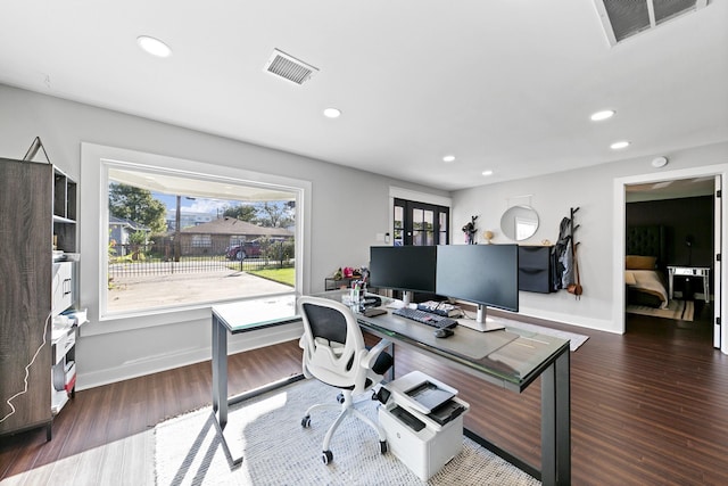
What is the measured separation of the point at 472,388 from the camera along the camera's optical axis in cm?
239

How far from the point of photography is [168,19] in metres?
1.43

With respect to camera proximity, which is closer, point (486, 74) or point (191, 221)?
point (486, 74)

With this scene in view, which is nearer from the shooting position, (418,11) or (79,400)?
(418,11)

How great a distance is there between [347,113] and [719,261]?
454 cm

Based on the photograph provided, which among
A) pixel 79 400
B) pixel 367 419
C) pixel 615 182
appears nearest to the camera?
pixel 367 419

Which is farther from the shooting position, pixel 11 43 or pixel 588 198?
pixel 588 198

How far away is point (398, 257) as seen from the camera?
2.20 metres

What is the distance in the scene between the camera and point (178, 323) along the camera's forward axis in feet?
9.15

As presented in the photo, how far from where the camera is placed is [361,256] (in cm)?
437

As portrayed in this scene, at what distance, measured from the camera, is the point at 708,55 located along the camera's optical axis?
166cm

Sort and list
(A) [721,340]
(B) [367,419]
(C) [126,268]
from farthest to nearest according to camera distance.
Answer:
(A) [721,340]
(C) [126,268]
(B) [367,419]

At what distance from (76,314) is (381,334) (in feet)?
7.85

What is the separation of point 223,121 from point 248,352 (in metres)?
2.49

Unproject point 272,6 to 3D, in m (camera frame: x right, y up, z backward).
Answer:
(-0.45, 1.16, -1.35)

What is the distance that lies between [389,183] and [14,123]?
4144mm

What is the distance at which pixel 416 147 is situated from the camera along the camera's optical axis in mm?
3359

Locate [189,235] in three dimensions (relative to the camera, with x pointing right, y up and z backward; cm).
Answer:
(-190, 9, -299)

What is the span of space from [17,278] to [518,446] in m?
3.25

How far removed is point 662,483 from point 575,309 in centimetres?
339

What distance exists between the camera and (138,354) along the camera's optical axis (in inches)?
101

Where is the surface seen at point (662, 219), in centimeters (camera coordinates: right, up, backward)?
(662, 53, -607)

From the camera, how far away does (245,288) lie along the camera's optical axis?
3377 millimetres
